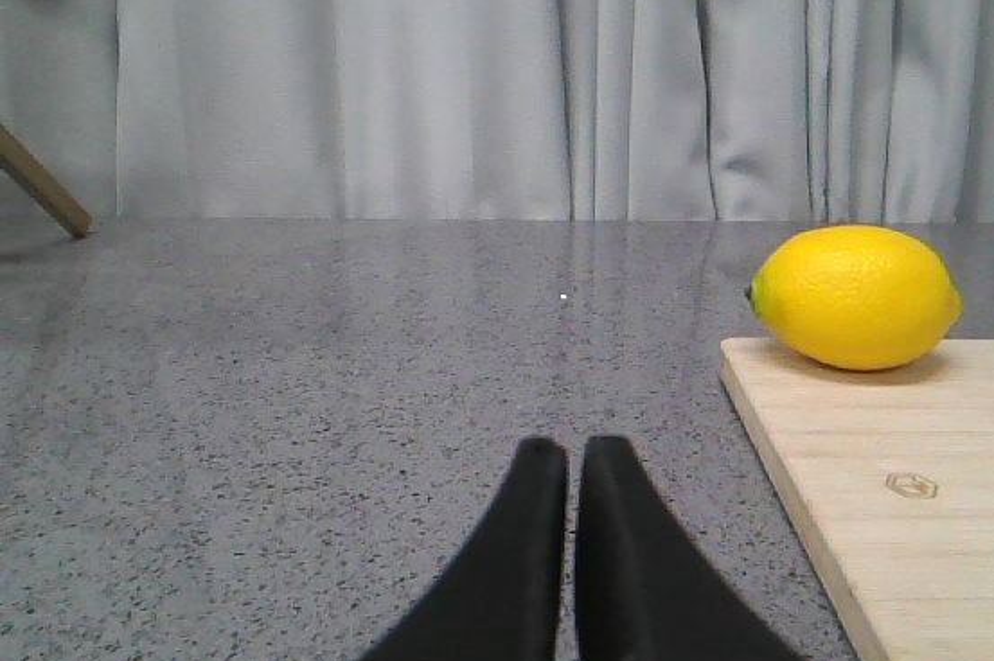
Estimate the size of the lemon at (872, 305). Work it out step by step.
Real size ≈ 7.5 cm
Opposite edges: (790, 241), (929, 349)
Size in the image = √((929 - 790)² + (349 - 241)²) = 176 px
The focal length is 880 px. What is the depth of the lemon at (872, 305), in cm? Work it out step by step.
Distance from the camera = focal length × real size / size in the image = 880 × 7.5 / 176 = 37.5 cm
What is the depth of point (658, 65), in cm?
71.2
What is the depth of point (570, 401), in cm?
41.2
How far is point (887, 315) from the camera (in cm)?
37.6
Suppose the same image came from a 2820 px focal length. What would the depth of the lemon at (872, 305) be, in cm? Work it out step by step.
Distance from the camera = focal length × real size / size in the image = 2820 × 7.5 / 176 = 120.2 cm
